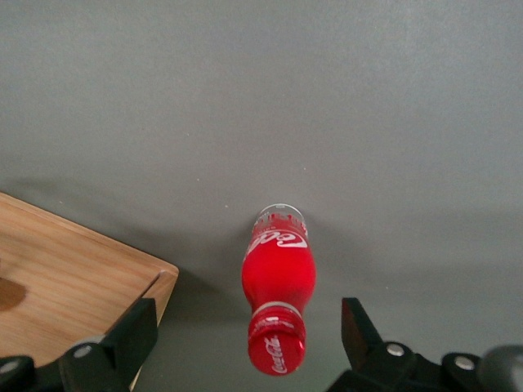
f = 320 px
Which side would I find the bottle on relative to my fingers, left or right? Answer: right
How far forward, along the gripper's axis, is the bottle from the tips of the jaws, in cm? Just the number. Answer: 3.1
